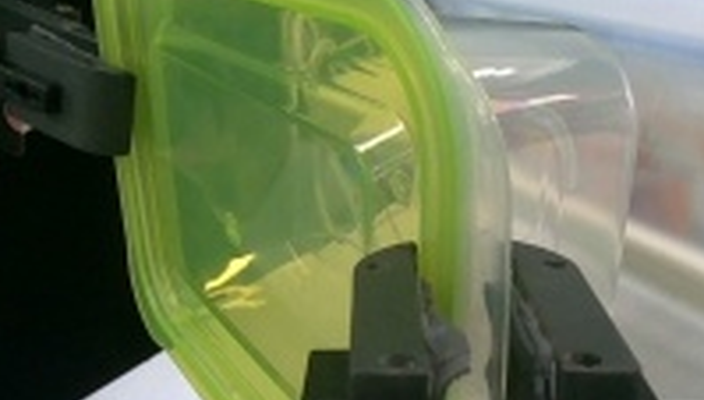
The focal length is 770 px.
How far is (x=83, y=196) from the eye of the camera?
1.132m

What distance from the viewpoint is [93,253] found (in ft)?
3.837

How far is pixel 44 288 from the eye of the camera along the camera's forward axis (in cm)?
115.3

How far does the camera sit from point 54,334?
1.191m

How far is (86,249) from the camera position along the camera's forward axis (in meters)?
1.164

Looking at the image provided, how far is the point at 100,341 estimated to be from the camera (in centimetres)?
123.4

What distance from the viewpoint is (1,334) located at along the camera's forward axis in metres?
1.148

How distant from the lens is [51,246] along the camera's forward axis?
3.730 ft

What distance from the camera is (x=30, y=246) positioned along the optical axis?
3.679 feet
